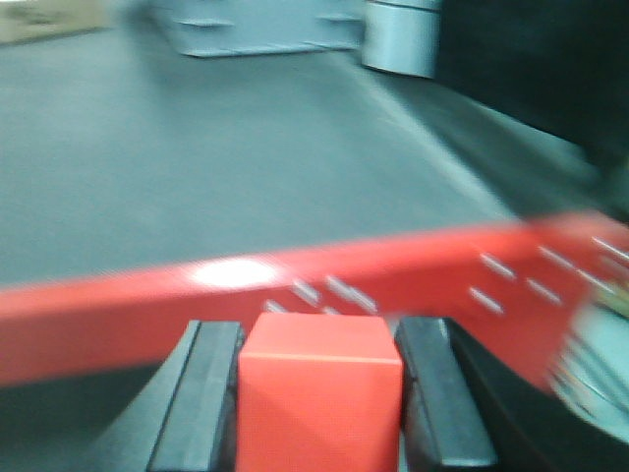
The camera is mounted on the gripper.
Do you have the magnetic block in sight? Answer yes or no. Answer: Yes.
The surface at (365, 360) or the surface at (82, 139), which one's closer? Answer in a sentence. Answer: The surface at (365, 360) is nearer the lens.
